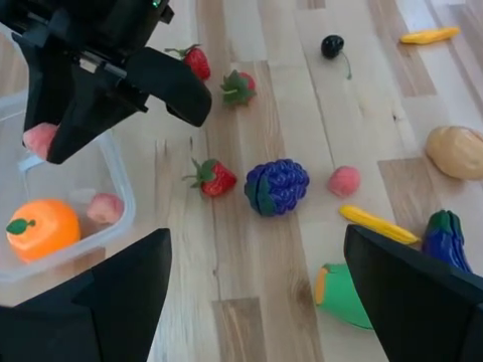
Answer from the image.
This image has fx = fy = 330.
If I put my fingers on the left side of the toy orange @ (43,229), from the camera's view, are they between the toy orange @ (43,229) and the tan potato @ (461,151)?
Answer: no
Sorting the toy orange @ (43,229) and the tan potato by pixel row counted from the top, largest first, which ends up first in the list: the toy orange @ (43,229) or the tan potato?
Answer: the toy orange
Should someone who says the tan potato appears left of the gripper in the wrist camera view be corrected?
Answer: yes
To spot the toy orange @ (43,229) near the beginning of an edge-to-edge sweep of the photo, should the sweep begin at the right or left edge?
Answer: left
